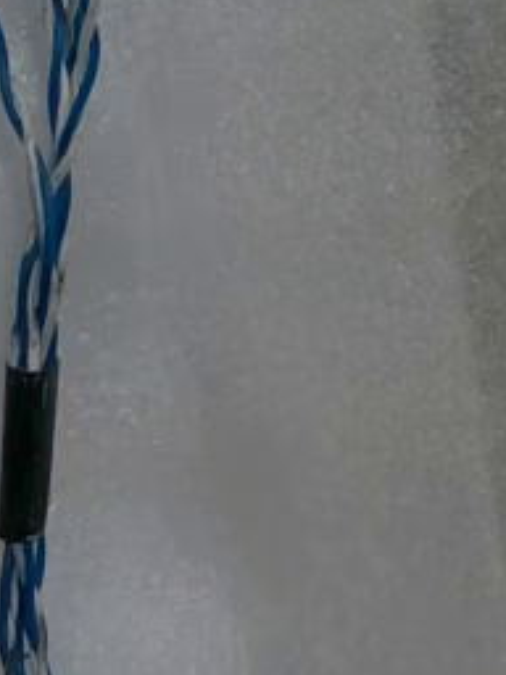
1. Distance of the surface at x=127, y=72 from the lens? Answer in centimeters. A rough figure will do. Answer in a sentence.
The range from the camera to the surface at x=127, y=72 is 11 centimeters.
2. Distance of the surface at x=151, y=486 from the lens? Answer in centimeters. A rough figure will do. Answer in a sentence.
The range from the camera to the surface at x=151, y=486 is 12 centimeters.
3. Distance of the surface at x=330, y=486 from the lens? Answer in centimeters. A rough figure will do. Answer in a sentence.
The range from the camera to the surface at x=330, y=486 is 13 centimeters.
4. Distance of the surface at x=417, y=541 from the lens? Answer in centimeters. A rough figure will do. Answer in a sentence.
The range from the camera to the surface at x=417, y=541 is 14 centimeters.
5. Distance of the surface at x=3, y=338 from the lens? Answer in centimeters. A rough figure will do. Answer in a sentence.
The range from the camera to the surface at x=3, y=338 is 11 centimeters.
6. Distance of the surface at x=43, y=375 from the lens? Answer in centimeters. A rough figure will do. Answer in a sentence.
The range from the camera to the surface at x=43, y=375 is 12 centimeters.
